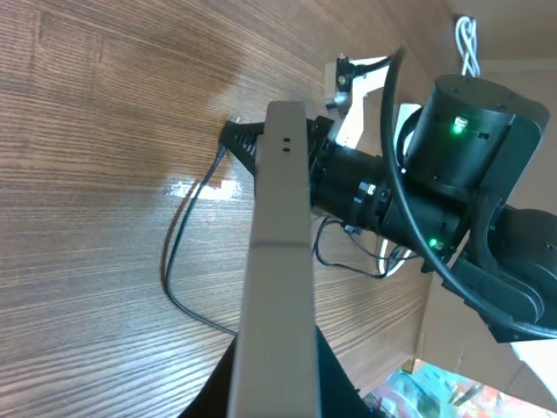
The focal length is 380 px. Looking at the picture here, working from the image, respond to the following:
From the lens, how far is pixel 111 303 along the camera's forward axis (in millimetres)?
292

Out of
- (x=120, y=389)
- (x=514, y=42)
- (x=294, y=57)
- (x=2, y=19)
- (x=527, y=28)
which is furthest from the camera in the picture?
(x=514, y=42)

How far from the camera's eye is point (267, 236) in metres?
0.087

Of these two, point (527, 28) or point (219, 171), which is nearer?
point (219, 171)

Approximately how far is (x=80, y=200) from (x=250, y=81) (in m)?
0.186

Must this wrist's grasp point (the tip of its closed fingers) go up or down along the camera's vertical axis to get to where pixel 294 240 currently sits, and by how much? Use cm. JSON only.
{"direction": "up", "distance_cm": 2.7}

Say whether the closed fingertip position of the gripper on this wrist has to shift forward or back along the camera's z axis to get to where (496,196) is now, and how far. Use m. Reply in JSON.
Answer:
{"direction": "forward", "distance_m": 0.134}

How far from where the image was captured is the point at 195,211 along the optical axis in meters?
0.338

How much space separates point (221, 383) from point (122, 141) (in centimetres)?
24.7

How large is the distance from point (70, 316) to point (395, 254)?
1.941 ft

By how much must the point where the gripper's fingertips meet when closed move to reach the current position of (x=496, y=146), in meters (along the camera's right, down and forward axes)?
(0.127, -0.070, 0.121)

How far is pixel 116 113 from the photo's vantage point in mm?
266

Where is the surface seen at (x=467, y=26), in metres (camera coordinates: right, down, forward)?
(0.383, -0.371, 0.753)

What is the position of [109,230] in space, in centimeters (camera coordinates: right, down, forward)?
(-12.5, 1.6, 27.9)

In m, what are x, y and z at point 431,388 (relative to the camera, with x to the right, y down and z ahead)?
(0.985, 1.158, 2.397)

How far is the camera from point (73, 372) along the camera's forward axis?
0.278m

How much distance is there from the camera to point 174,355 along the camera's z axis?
352 mm

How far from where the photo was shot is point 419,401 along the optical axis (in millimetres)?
2446

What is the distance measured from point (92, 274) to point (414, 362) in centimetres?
98.1

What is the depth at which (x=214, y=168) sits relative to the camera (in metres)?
0.344

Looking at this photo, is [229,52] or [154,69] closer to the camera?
[154,69]

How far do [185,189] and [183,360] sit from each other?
0.168m

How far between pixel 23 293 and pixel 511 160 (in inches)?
12.29

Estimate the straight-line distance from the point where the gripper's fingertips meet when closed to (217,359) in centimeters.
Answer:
33.6

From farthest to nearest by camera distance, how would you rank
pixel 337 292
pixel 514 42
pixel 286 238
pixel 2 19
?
pixel 514 42 → pixel 337 292 → pixel 2 19 → pixel 286 238

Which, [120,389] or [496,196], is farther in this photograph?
[120,389]

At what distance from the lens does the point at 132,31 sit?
0.864ft
